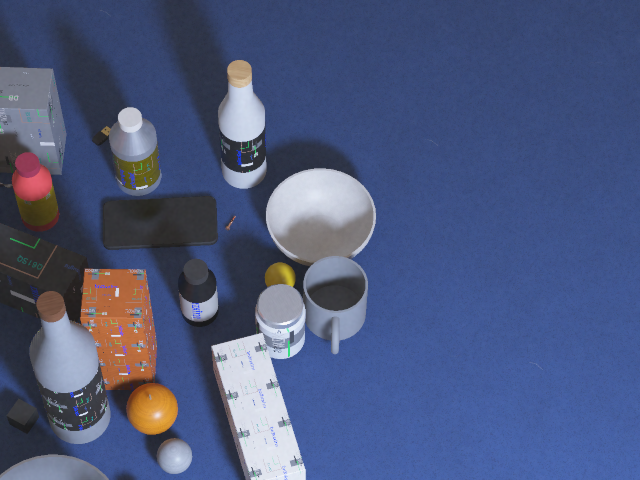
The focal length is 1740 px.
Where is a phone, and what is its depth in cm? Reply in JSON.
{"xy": [160, 223], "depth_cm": 228.3}
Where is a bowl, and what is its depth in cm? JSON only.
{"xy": [320, 216], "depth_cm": 229.7}
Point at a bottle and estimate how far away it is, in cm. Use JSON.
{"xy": [68, 374], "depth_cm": 197.2}
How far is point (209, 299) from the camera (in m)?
2.165
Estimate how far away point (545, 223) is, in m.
2.300
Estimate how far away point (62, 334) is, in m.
1.931
